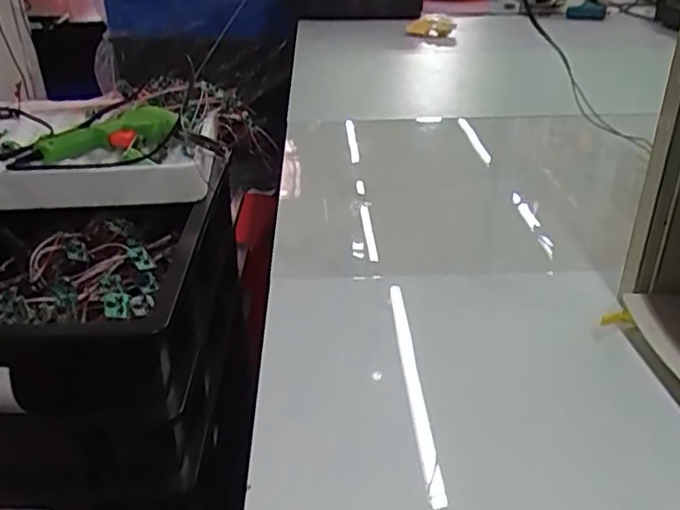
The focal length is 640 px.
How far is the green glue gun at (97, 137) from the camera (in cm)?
70.4
